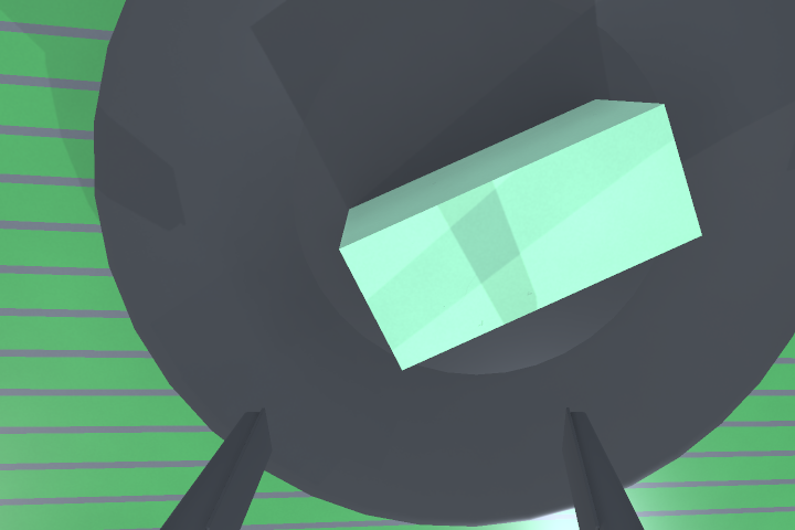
- fingertips to the block under 3 cm?
(1) No
(2) Yes
- 1
- Distance from the end of the fingers to the plate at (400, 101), please.
(1) 9.1 cm
(2) 13.9 cm
- 1
- how far sideways is the spot at (565, 98) from the tool tip
(1) 4.2 cm left
(2) 4.2 cm right
- 2
- Which way is the spot at (724, 86), left or right of the gripper jaws?
(1) left
(2) right
- 2
- How far does the TCP still need to travel forward to reach the level of the spot at (724, 86)?
(1) 7.0 cm
(2) 2.2 cm
(3) 4.8 cm
(4) 3.3 cm
- 1
- Along the approach direction, how far is the spot at (565, 98) past the fingertips?
(1) 10.9 cm
(2) 16.8 cm
(3) 7.0 cm
- 3
